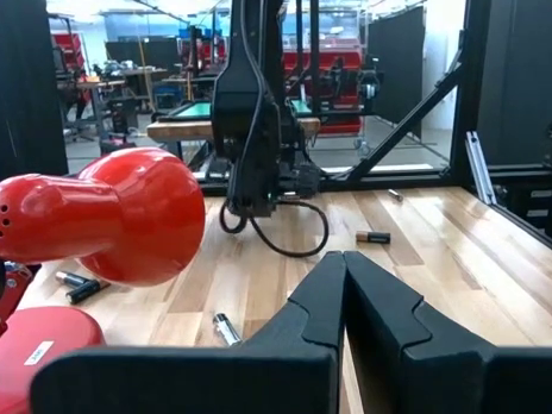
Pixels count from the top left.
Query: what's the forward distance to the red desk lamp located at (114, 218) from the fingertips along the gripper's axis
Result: 160 millimetres.
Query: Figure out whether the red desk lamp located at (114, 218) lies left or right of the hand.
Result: Left.
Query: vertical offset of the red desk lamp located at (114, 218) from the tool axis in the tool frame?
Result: 49 millimetres down.
